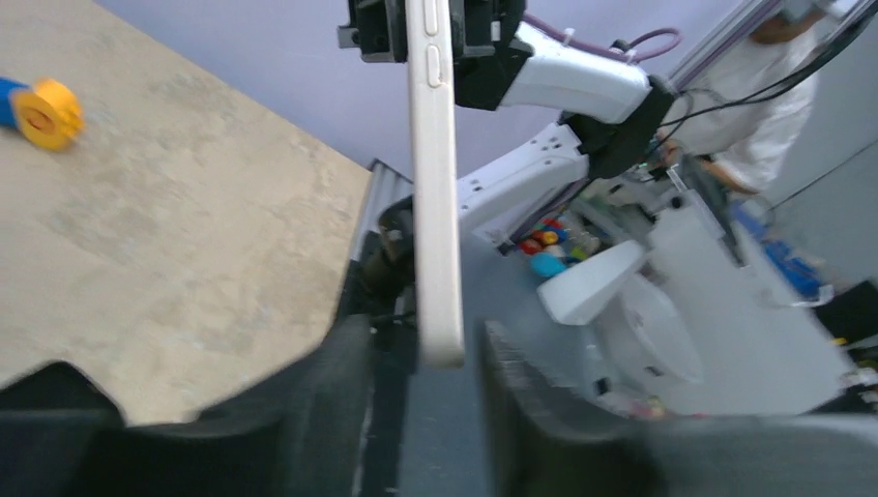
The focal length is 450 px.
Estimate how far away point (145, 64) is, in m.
0.617
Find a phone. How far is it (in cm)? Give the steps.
Location: (446, 282)
Opposite edges: (413, 184), (456, 182)
Size in the image = √((456 - 413)² + (184 - 182)²) = 43 px
True size ≈ 1.1 cm
Depth = focal length × true size / size in the image = 450 × 1.1 / 43 = 11.5 cm
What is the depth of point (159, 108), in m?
0.585
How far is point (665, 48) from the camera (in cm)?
66.0
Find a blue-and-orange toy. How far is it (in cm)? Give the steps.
Location: (40, 113)
Opposite edges: (40, 146), (41, 79)
Size in the image = √((41 - 40)² + (146 - 79)²) = 67 px
True size ≈ 6.5 cm
Depth = focal length × true size / size in the image = 450 × 6.5 / 67 = 43.7 cm
